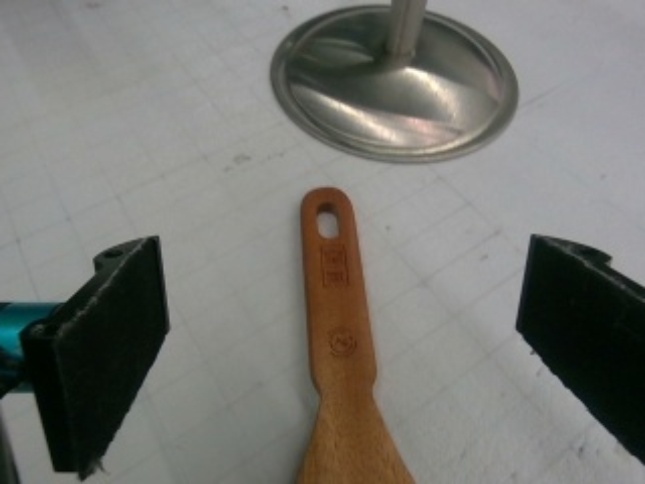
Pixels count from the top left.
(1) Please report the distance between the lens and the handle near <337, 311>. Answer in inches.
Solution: 6.9
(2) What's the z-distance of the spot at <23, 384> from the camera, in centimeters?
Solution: 5.8
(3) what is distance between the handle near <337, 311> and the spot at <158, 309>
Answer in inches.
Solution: 3.7
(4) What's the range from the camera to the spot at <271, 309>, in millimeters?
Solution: 181
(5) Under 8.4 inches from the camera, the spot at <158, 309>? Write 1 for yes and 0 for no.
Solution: 1
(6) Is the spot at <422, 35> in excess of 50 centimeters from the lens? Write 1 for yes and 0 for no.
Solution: 0
